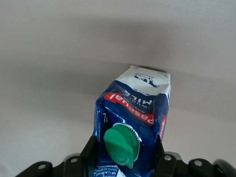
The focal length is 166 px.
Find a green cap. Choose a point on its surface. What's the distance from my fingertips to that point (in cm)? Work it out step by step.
Where the fingertips would meet: pixel (124, 142), depth ~ 16.4 cm
Green cap: pixel (121, 145), depth ~ 13.0 cm
Ahead = object depth - fingertip depth = 13.0 - 16.4 = -3.4 cm
Right of the fingertips ~ -0.1 cm
Down from the fingertips ~ -1.1 cm
Total distance = sqrt(ahead**2 + right**2 + down**2) = sqrt((-3.4)**2 + (-0.1)**2 + (-1.1)**2) = 3.6 cm
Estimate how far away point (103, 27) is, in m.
0.305
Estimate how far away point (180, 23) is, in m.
0.282
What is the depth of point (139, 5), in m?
0.281
